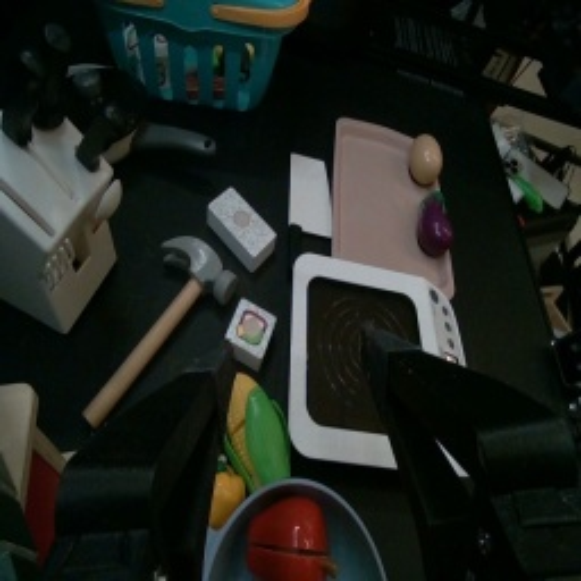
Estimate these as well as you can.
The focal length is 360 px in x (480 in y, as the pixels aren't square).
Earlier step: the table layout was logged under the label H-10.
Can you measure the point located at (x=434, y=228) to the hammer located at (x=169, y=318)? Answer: 0.309 m.
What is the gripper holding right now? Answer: Nothing that can be seen
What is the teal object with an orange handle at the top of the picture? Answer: A plastic basket
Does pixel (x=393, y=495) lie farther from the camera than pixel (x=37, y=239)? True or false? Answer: True.
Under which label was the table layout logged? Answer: The table layout was logged under the label H-10.
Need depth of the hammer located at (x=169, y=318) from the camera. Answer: 0.316 m.
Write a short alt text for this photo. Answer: A robot gripper reaches over a dark table scattered with toy food, a toy stove, a tray and a hammer.
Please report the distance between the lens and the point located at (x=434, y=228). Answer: 0.424 m.
